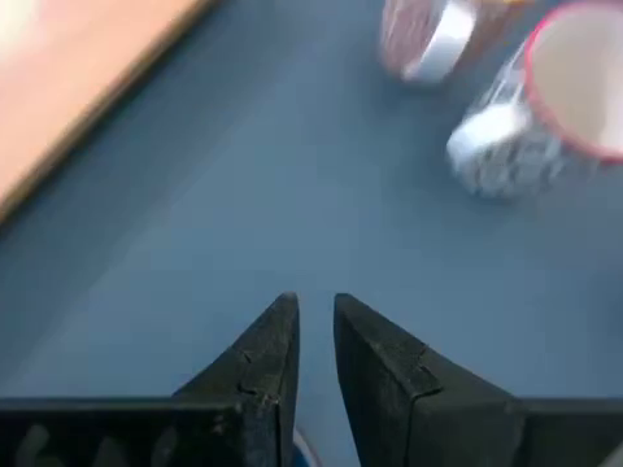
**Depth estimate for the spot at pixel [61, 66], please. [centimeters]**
roughly 25.0 centimeters

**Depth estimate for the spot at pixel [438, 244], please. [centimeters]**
roughly 30.0 centimeters

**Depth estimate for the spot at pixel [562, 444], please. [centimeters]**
roughly 3.8 centimeters

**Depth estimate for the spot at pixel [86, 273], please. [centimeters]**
roughly 26.4 centimeters

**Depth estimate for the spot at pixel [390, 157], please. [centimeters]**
roughly 30.8 centimeters

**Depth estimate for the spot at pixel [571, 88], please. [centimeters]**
roughly 21.5 centimeters

